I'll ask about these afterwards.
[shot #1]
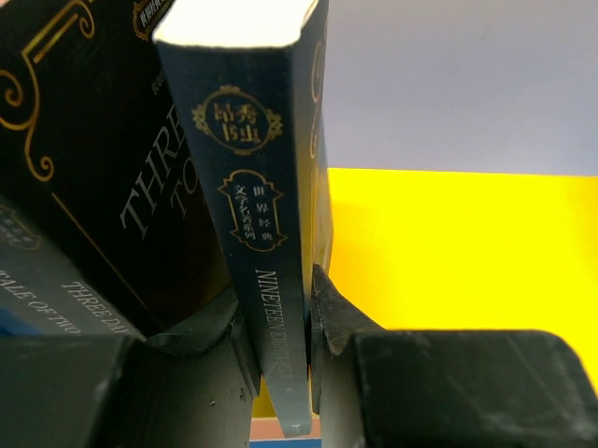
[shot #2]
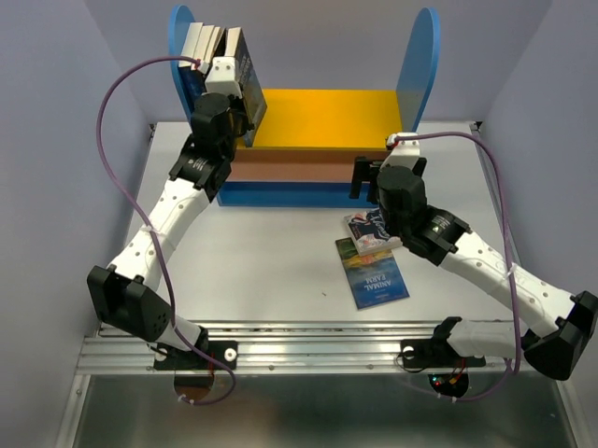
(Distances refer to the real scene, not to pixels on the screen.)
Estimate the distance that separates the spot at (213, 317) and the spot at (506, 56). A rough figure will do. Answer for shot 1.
0.47 m

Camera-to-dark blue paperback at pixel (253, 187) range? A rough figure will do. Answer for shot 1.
0.06 m

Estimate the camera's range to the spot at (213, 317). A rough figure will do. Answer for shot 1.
0.09 m

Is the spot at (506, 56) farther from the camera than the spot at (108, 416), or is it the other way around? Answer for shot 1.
The spot at (506, 56)

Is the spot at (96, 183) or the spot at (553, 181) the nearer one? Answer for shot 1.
The spot at (96, 183)

